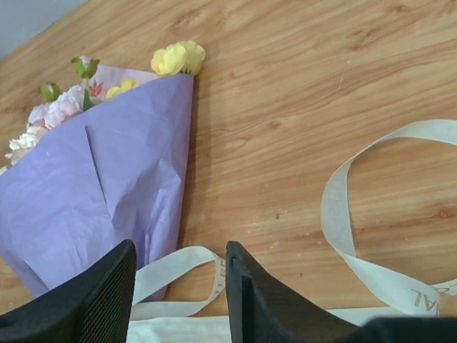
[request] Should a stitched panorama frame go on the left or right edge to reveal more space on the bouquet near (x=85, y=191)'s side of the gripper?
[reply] Left
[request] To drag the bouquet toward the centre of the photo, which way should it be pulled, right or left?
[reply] Right
